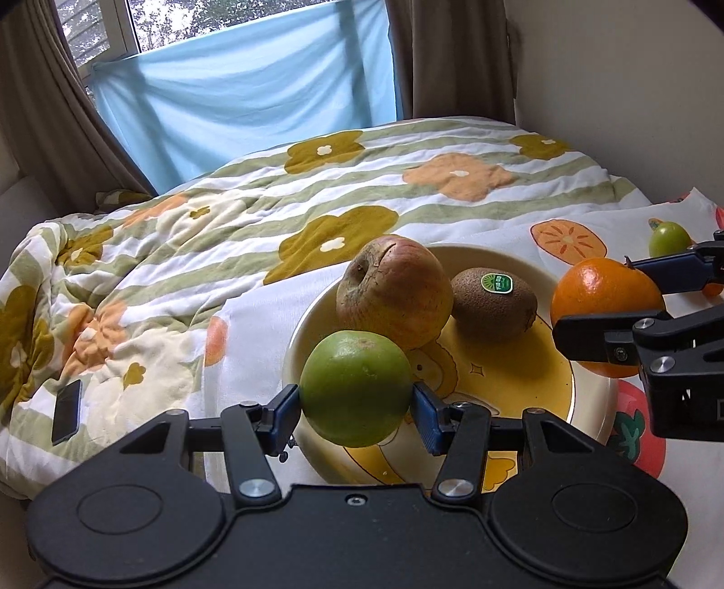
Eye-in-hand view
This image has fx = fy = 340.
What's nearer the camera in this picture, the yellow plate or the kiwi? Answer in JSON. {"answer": "yellow plate"}
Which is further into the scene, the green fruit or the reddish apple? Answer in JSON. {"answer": "reddish apple"}
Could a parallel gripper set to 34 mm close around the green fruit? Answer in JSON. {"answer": false}
